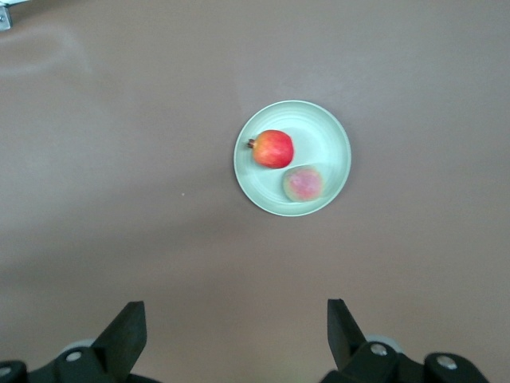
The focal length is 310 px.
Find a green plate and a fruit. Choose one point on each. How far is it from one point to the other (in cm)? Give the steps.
Green plate: at (317, 135), depth ~ 60.8 cm
Fruit: at (273, 148), depth ~ 56.2 cm
Difference in the image plane ~ 9.4 cm
Depth difference = 60.8 - 56.2 = 4.6 cm
Straight-line distance = sqrt(difference in the image plane**2 + depth difference**2) = sqrt(9.4**2 + 4.6**2) = 10.5 cm
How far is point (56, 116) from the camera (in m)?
0.626
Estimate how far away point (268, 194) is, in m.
0.633
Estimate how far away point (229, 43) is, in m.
0.584
